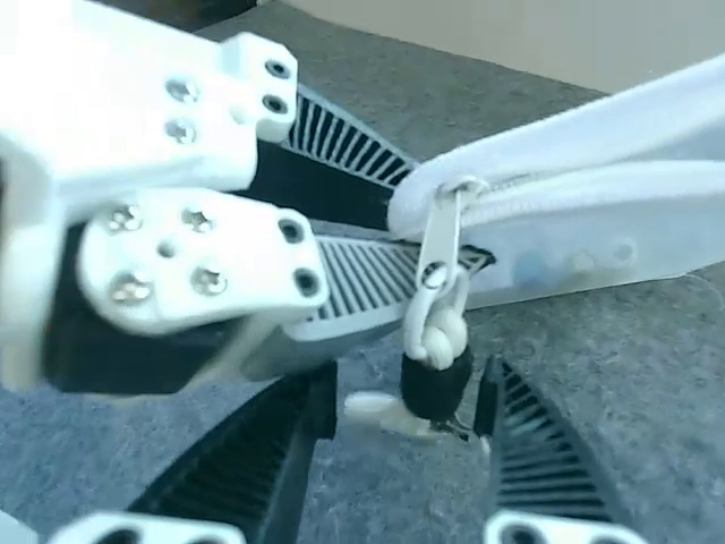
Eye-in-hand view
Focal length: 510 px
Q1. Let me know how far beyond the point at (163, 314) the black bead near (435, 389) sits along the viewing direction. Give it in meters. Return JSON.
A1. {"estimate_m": 0.037}

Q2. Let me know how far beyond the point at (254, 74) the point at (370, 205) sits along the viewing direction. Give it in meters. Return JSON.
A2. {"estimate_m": 0.034}

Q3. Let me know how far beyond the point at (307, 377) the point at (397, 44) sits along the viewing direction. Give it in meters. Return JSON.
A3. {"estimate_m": 0.460}

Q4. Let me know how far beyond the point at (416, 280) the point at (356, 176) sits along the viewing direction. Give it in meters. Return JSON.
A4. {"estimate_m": 0.020}

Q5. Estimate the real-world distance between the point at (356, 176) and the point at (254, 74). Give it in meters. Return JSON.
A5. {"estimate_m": 0.040}

